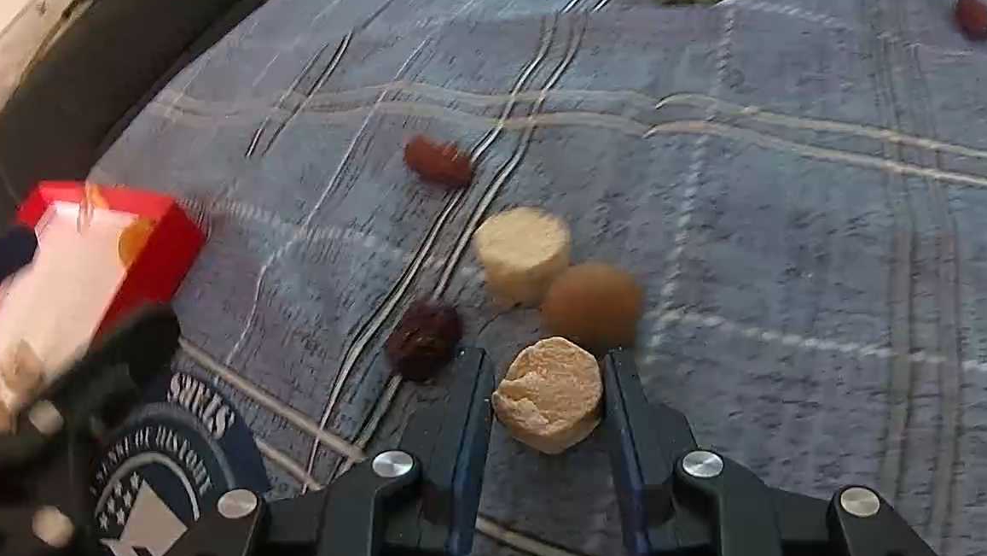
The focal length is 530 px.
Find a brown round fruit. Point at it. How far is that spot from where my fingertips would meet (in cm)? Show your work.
Where the fingertips would meet: pixel (550, 373), depth ~ 12.9 cm
Brown round fruit: pixel (593, 304), depth ~ 13.1 cm
Ahead = object depth - fingertip depth = 13.1 - 12.9 = 0.2 cm
Right of the fingertips ~ 1.1 cm
Down from the fingertips ~ -1.7 cm
Distance = sqrt(ahead**2 + right**2 + down**2) = sqrt(0.2**2 + 1.1**2 + (-1.7)**2) = 2.0 cm
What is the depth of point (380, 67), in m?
0.268
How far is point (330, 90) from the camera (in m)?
0.270
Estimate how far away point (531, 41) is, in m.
0.244
